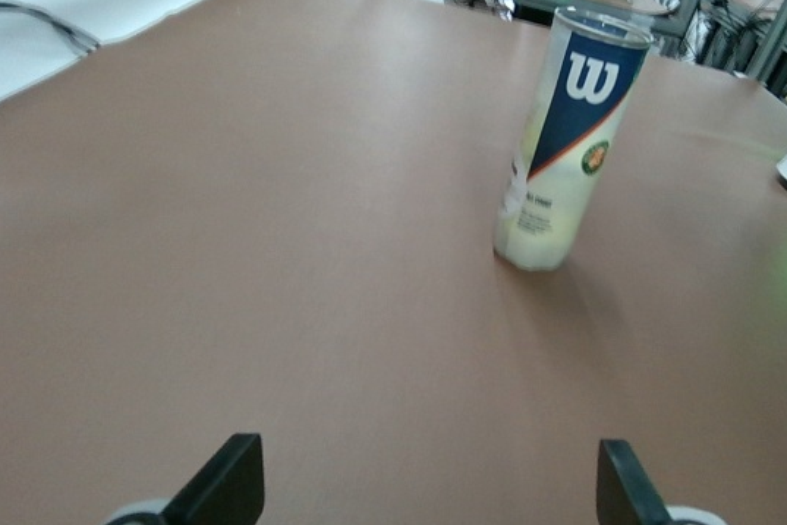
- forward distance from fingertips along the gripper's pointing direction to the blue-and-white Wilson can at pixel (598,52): 253 millimetres
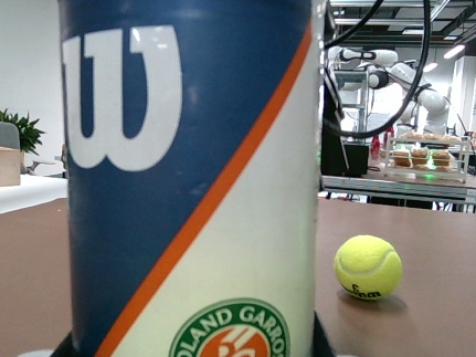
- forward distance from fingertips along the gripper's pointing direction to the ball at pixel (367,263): 265 millimetres
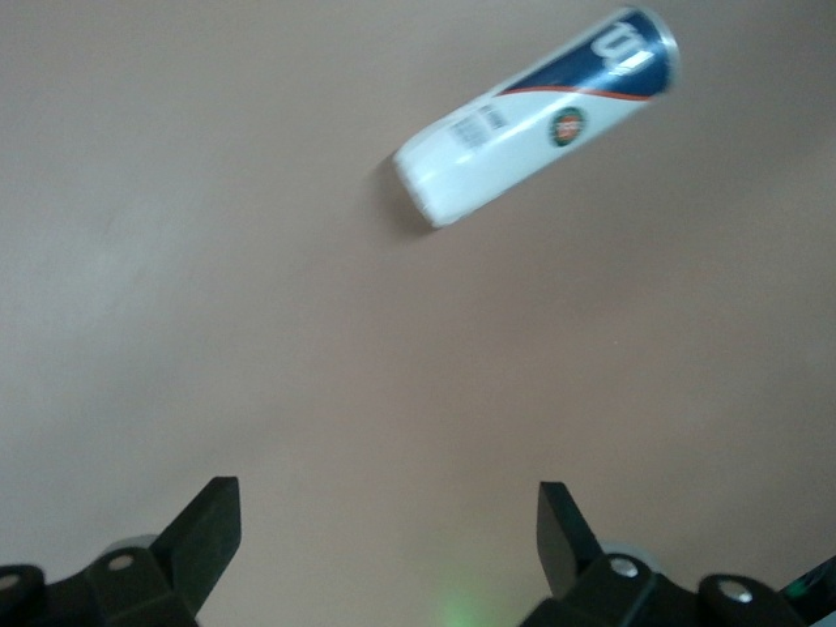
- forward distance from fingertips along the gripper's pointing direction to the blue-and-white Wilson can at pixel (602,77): 221 millimetres
